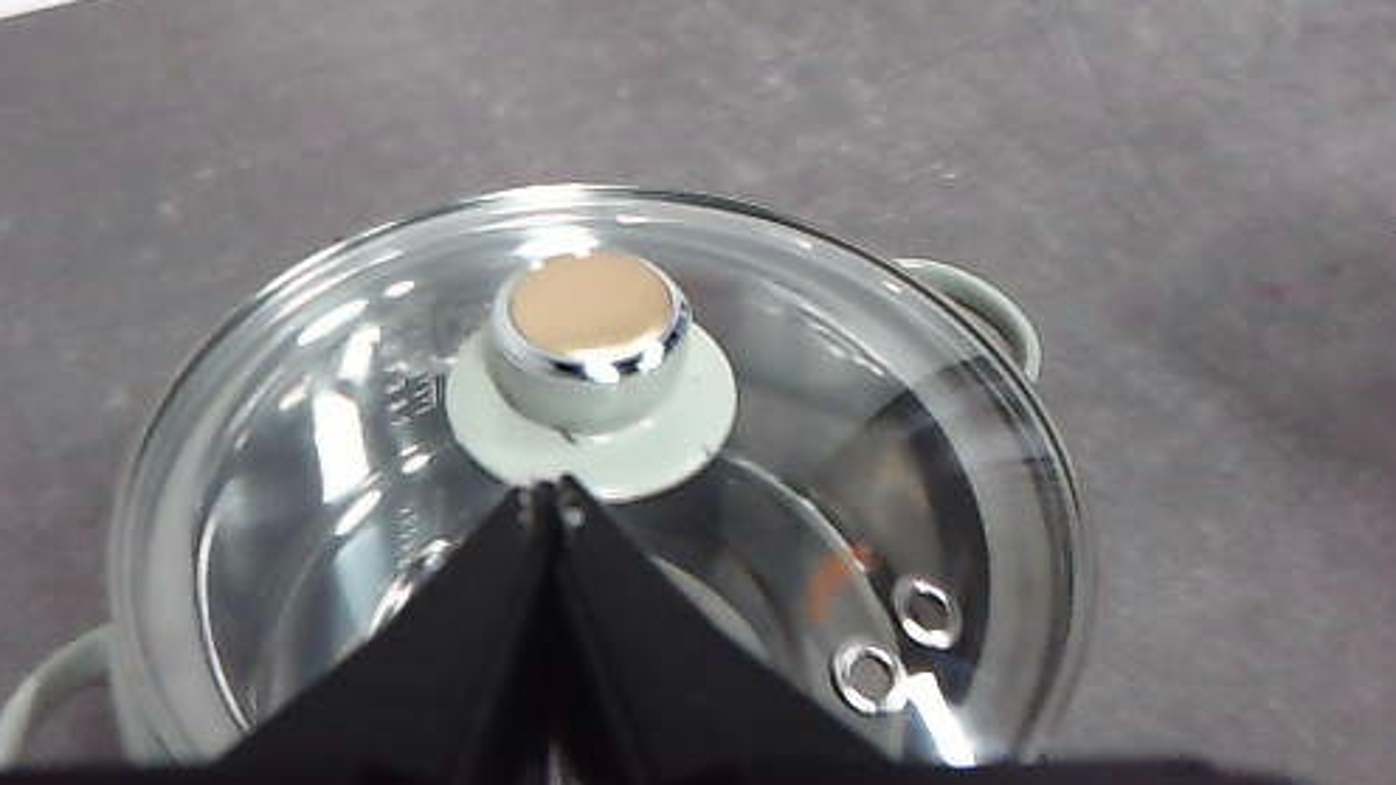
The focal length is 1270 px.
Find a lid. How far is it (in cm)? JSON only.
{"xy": [817, 443], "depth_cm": 39.3}
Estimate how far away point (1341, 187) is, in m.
0.62
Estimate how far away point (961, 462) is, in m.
0.35
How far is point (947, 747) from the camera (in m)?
0.29
